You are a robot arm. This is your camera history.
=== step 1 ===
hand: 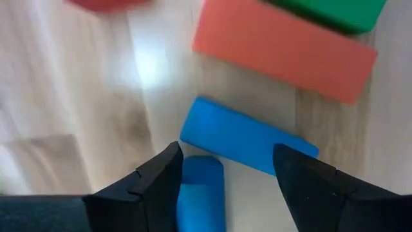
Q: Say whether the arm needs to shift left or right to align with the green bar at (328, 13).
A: Right
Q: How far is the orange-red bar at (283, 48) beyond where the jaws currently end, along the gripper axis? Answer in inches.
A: 0.3 inches
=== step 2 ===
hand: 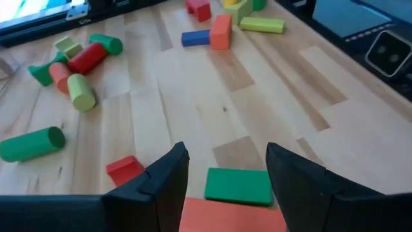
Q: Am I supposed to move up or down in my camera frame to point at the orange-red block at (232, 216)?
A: Down
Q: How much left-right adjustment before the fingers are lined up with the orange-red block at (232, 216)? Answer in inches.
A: 0.4 inches right
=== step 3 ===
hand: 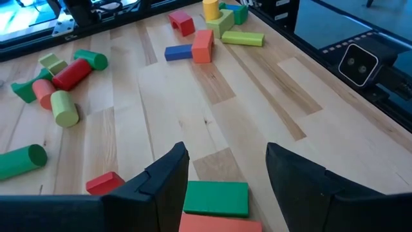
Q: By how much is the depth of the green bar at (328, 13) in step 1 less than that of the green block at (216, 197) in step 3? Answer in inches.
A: 3.9 inches
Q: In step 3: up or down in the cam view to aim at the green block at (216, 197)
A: Down
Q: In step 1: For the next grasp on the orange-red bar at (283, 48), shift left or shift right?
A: Right
